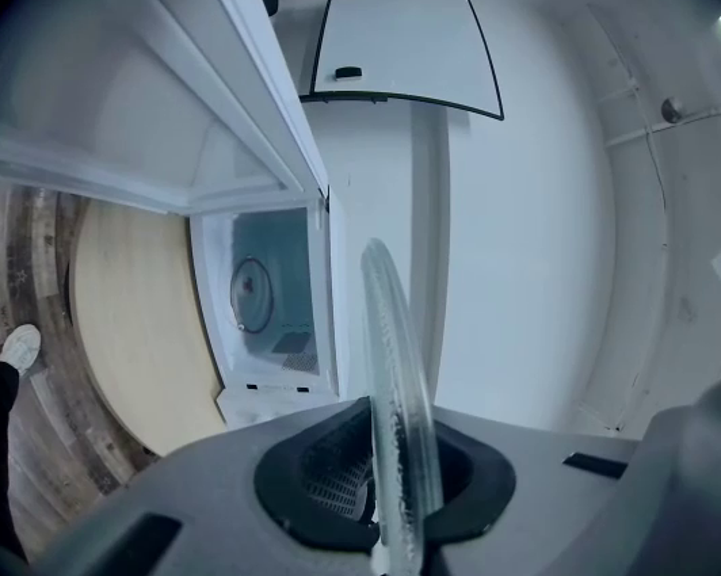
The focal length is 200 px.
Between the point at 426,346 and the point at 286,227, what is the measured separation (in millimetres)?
999

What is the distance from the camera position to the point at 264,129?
110 millimetres

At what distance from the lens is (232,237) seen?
375 mm

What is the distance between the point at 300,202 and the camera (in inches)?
10.60

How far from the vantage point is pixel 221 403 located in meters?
0.33

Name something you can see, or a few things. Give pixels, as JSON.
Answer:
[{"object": "plate", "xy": [388, 376]}]

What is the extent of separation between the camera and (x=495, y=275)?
3.168ft

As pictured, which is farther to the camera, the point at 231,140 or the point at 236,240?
the point at 236,240

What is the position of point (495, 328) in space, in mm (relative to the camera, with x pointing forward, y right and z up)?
(1009, 767, -227)

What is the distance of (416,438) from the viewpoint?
0.07 metres

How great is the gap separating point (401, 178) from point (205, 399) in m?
1.19

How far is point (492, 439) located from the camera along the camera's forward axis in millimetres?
54

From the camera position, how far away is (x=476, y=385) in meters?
1.06

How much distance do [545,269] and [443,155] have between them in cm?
90.0

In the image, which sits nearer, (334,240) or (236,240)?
(334,240)

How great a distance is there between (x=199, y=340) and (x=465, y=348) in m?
1.15

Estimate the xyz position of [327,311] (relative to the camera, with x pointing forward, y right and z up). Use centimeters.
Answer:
(30.9, -5.1, -3.5)

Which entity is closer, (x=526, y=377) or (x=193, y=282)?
(x=193, y=282)
